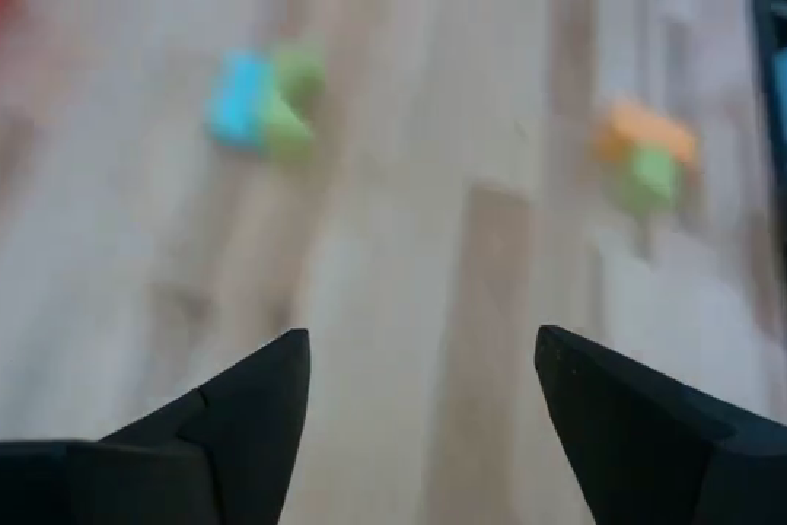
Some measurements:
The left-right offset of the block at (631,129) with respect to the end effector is 161 millimeters to the right.
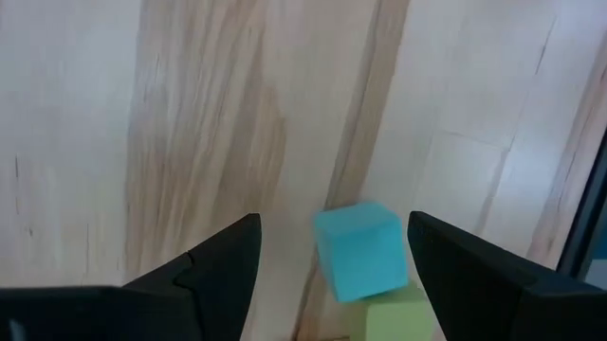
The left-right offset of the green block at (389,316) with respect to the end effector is 22 millimeters to the right.
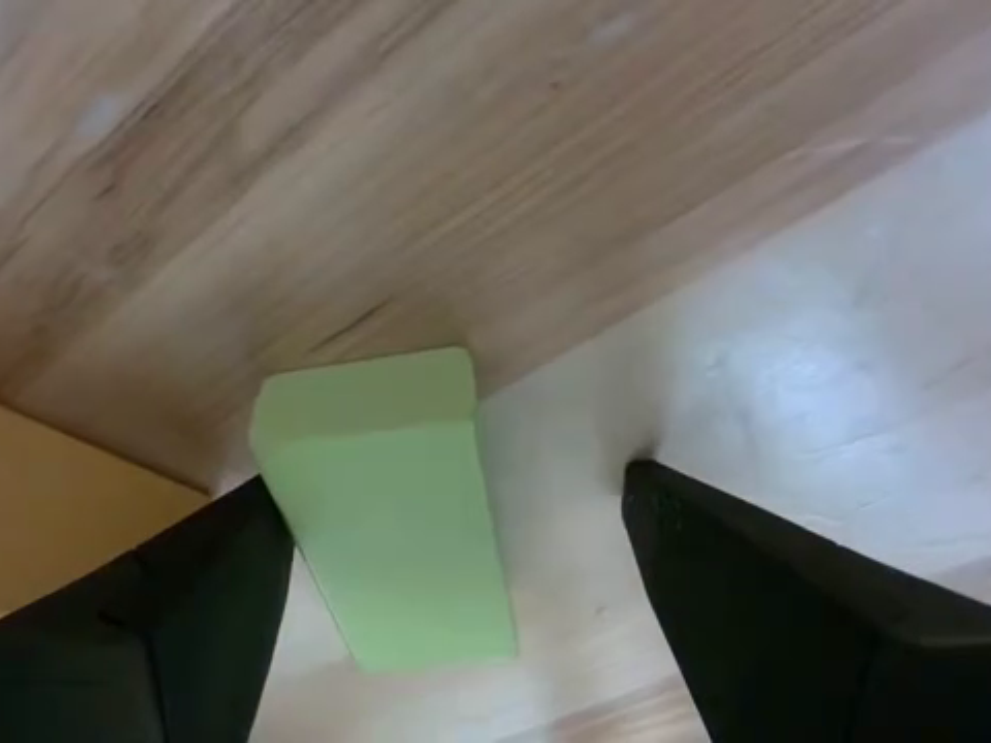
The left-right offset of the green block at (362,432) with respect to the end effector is 14 millimeters to the left.
